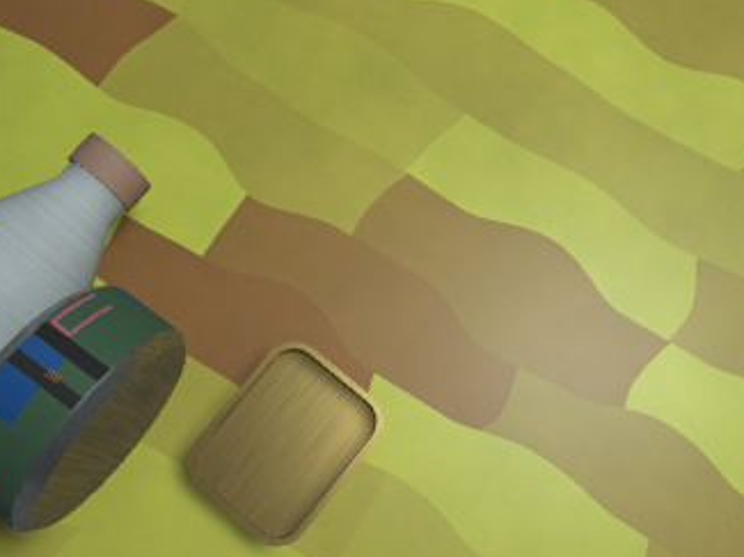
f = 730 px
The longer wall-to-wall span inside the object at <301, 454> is 0.065 metres.
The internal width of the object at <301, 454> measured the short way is 0.050 metres.
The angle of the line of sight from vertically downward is 15°.
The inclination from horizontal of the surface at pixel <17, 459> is 24°.
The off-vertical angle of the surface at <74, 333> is 59°.
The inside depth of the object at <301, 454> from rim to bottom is 0.008 metres.
